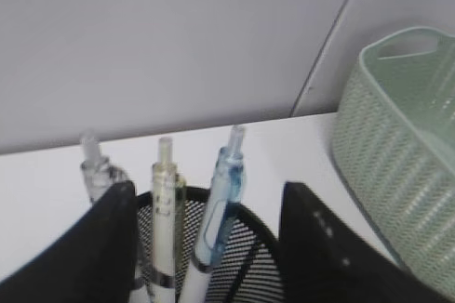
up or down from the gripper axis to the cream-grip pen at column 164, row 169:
down
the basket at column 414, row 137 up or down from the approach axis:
down
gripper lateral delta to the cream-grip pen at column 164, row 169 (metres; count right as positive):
-0.017
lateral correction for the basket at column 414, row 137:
right
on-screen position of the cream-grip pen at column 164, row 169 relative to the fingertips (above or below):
above
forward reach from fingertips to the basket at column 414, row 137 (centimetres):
15.2
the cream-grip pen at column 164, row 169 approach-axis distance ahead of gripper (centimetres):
6.7
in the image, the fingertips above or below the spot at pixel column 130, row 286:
above
